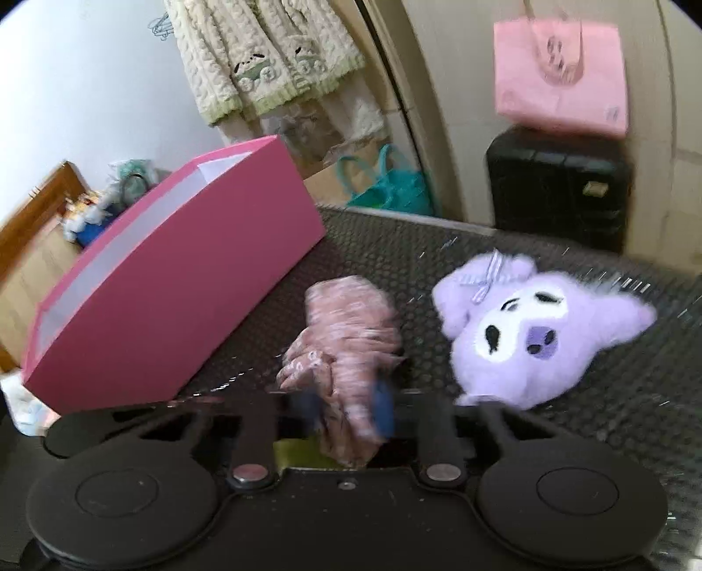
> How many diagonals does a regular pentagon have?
A regular pentagon has five diagonals.
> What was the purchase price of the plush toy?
The photo cannot show that.
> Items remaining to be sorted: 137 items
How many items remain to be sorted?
There are 137 items remaining to be sorted.
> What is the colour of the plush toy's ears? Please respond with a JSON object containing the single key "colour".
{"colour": "light purple"}
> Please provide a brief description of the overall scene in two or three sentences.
A black gripper is positioned over a dark textured surface, with a crumpled piece of fabric between its jaws. An open box stands to the left and a plush toy with an embroidered face lies to the right. In the background, a knitted garment hangs above some bags, and another bag rests on a dark case.
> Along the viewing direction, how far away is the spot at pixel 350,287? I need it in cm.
Approx. 16.1 centimeters.
